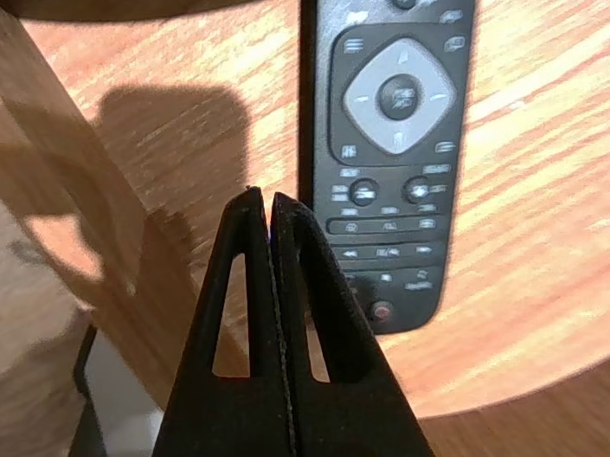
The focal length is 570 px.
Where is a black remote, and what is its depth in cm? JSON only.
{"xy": [388, 6], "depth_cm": 15.4}
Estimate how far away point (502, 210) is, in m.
0.199
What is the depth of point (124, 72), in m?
0.174
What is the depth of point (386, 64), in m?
0.158
